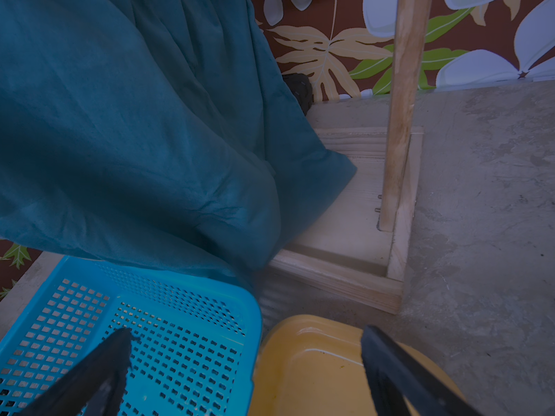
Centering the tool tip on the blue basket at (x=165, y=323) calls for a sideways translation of 0.125 m left.
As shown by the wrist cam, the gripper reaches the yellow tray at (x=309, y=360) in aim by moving down.
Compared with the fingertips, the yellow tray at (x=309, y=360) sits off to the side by 0.070 m right.
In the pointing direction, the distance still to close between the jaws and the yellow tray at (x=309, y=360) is 0.099 m.
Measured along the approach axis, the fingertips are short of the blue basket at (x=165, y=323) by 0.184 m.
